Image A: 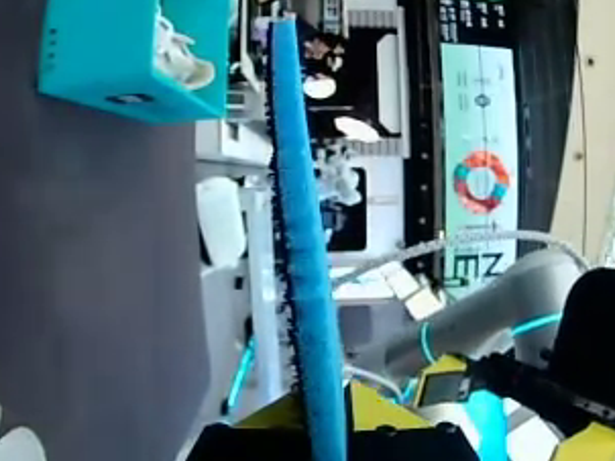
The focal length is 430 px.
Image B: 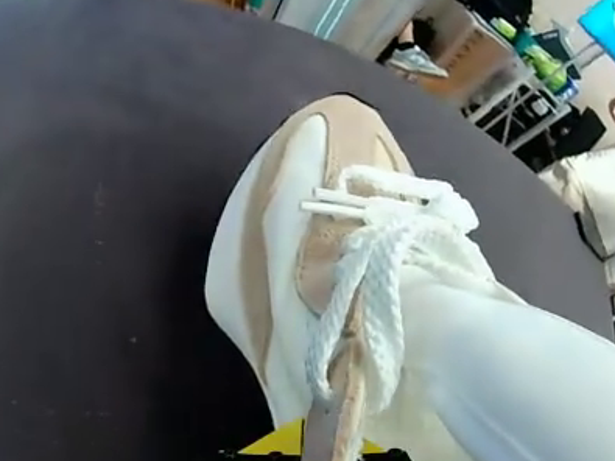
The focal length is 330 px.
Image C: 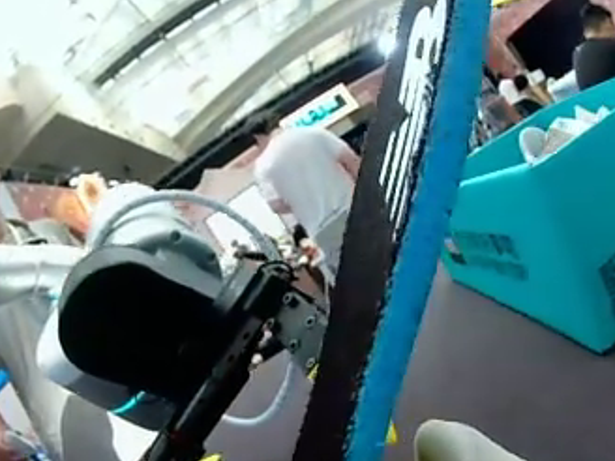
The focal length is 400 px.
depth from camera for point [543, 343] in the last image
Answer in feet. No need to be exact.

Approximately 1 foot

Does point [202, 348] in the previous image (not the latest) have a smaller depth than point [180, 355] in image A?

Yes

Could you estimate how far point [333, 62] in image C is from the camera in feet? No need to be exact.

Approximately 24 feet

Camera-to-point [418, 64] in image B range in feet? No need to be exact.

Approximately 4 feet

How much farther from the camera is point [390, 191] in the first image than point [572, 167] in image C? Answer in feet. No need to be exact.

22 feet

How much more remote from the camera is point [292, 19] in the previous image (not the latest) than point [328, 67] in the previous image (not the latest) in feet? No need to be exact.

Approximately 1 foot

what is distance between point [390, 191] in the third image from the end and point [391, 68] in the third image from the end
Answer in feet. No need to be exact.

Approximately 7 feet

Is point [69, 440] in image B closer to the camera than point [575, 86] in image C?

Yes

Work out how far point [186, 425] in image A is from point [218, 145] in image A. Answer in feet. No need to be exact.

Approximately 6 feet

